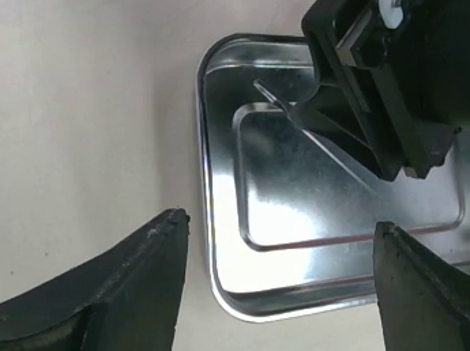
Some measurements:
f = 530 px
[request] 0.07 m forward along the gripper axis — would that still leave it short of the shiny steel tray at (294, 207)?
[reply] yes
